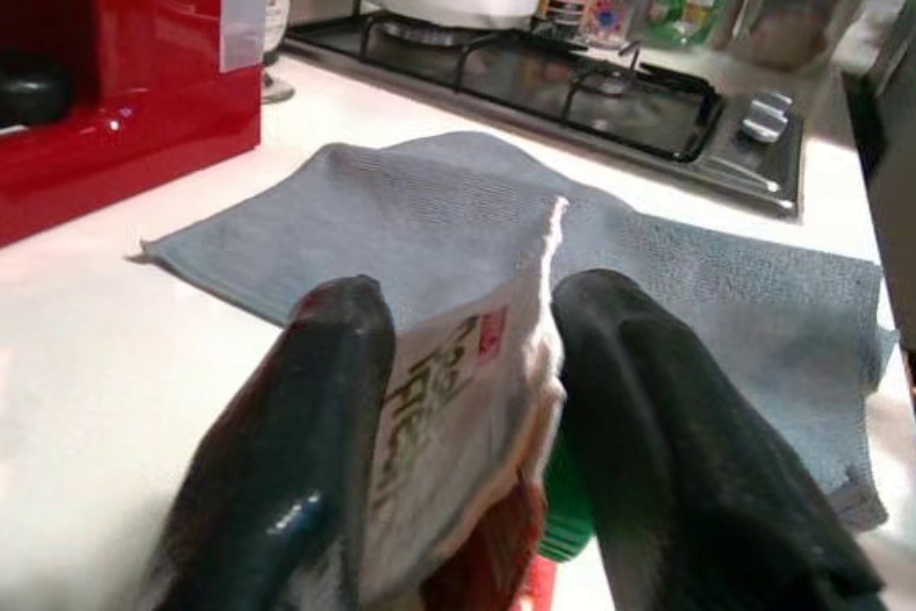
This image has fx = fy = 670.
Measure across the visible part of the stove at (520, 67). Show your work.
Real size ≈ 39.3 cm
Edges: (354, 12), (798, 161)
Apparent size = √((798 − 354)² + (161 − 12)²) = 468 px
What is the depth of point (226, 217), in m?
0.31
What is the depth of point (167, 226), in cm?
30.0
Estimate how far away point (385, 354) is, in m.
0.09
